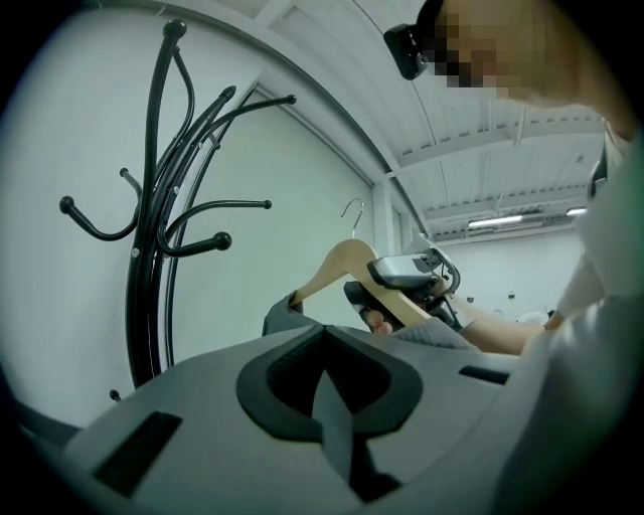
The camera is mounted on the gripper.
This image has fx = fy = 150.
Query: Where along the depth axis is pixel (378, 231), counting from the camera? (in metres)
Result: 1.587 metres
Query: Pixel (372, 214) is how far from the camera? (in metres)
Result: 1.652 metres
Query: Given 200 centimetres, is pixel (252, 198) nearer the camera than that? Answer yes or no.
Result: yes
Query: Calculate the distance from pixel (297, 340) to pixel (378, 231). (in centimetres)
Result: 165.7 centimetres
